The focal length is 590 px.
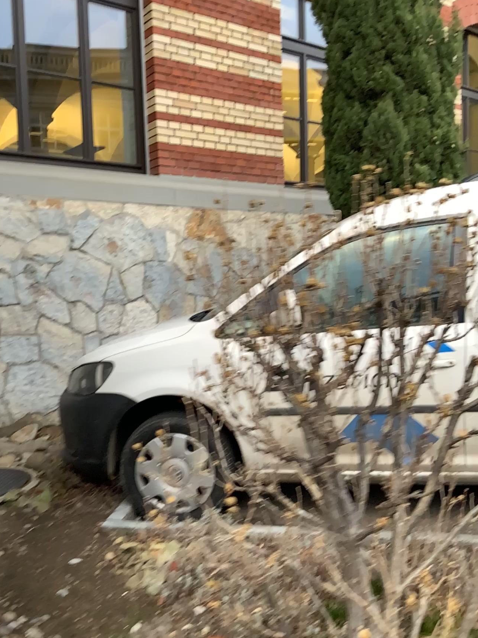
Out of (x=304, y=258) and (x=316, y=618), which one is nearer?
(x=304, y=258)

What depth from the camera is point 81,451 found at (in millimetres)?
3350

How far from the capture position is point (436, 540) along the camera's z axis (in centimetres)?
177

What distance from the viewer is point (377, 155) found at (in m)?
4.91

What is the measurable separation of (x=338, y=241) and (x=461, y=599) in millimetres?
1096

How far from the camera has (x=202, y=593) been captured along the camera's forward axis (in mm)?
2089

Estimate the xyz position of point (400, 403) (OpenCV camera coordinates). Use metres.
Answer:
(0.38, 0.20, 1.40)

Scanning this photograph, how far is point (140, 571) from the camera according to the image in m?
2.42

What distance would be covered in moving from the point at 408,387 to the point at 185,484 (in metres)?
0.78

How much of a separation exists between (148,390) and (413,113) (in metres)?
3.43

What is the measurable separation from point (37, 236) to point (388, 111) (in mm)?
3083

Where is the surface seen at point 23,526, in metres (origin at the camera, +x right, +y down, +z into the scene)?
(-1.10, 1.06, 3.03)

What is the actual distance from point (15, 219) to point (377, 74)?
321cm

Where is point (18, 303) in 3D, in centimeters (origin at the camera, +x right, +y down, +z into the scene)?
(-179, -13, 480)

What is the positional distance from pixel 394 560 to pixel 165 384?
6.04ft

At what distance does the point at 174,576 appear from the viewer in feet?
7.24

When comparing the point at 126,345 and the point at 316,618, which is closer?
the point at 316,618

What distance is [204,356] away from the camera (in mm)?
3026

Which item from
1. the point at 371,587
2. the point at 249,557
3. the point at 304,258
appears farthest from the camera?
the point at 371,587

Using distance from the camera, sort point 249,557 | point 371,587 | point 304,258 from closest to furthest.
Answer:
point 304,258
point 249,557
point 371,587

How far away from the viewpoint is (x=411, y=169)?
4981 millimetres

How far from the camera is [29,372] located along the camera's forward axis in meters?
4.87
